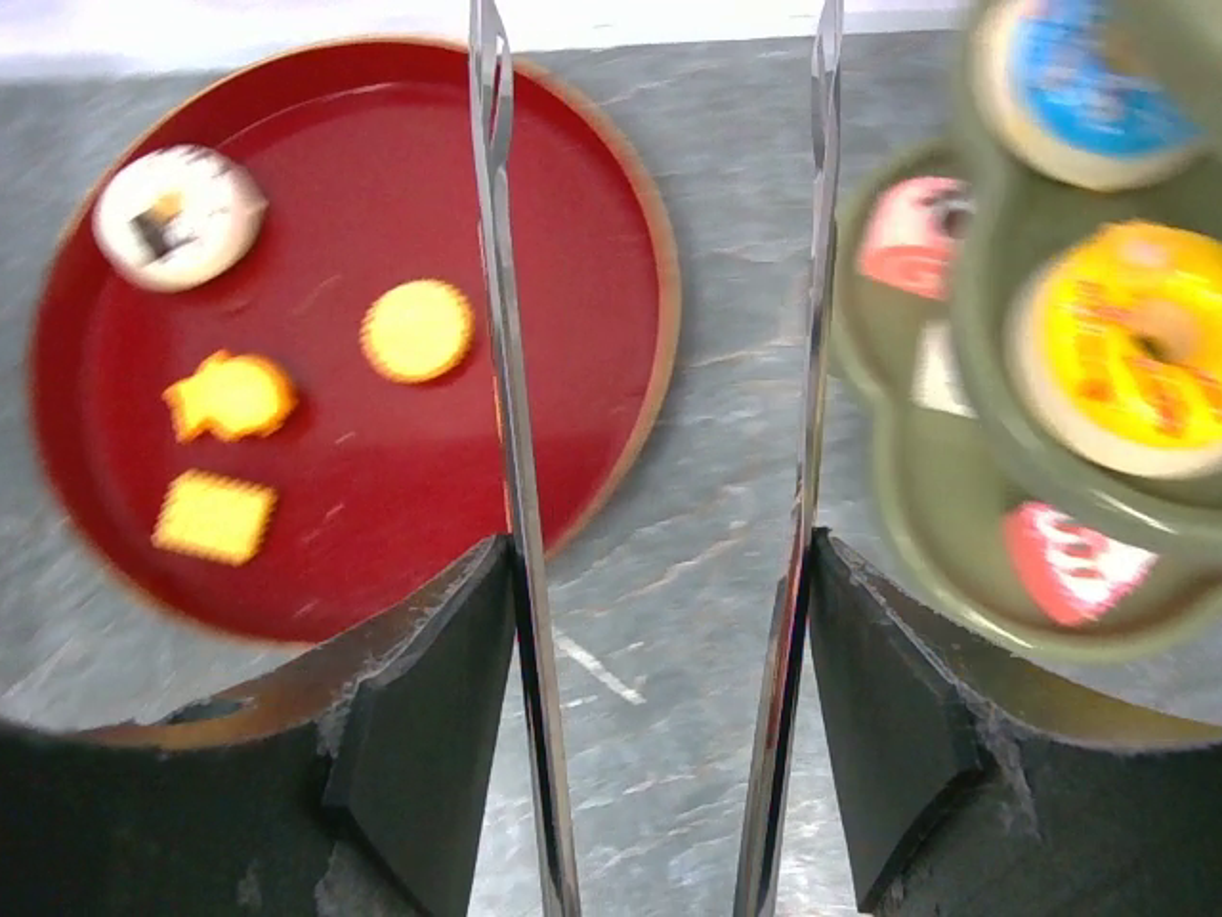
* **camera range to the yellow donut at 419,319:** 0.382 m
* **width of the yellow donut at 419,319:** 0.052 m
* **estimated depth of the white donut at 182,201:** 0.385 m
